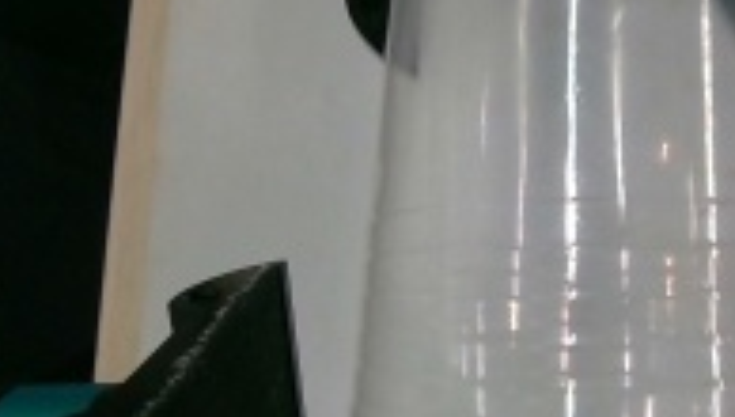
Between the surface at <289, 172> and the surface at <73, 206>, the one that lies farther from the camera is the surface at <73, 206>.
With the surface at <342, 312> set to zero depth, the surface at <5, 339> sits at 15.8 centimeters.
The camera sees the surface at <100, 100> at a depth of 38.8 centimeters.
Between the surface at <342, 282> and the surface at <32, 271>, the one that comes first in depth is the surface at <342, 282>.
As the crow flies, the surface at <289, 172> to the surface at <32, 271> is 18.8 centimeters.
